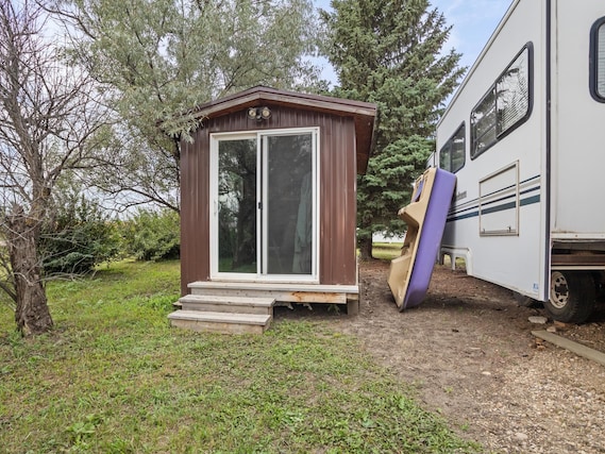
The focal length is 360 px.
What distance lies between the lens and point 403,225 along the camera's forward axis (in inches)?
393

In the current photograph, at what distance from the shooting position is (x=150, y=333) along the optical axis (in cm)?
376

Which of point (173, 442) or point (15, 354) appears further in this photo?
point (15, 354)

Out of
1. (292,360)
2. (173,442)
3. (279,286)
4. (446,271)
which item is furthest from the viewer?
(446,271)

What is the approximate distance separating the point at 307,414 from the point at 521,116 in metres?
3.10

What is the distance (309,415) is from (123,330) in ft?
8.57

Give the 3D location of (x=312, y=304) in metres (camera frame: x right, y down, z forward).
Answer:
(0.13, 1.06, 4.93)

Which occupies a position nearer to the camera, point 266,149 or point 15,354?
point 15,354

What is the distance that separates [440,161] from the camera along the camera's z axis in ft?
23.3

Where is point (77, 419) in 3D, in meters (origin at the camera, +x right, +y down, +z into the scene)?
(-1.36, 1.16, 2.12)

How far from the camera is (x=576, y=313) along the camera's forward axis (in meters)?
3.77

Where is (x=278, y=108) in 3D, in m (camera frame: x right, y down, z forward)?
(-0.32, -1.51, 4.59)

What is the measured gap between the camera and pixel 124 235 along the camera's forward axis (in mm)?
9658

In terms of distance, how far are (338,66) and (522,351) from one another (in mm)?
9822

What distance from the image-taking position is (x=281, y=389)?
2.53m

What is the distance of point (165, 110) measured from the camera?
14.5 ft

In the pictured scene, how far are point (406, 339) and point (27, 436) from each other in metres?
3.09

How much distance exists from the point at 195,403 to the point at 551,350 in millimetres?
3088

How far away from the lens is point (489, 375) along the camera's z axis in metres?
2.84

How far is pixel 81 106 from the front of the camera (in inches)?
142

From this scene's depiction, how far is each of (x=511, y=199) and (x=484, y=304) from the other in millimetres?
2233

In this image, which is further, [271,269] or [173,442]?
[271,269]

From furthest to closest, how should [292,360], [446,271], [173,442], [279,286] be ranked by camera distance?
[446,271], [279,286], [292,360], [173,442]
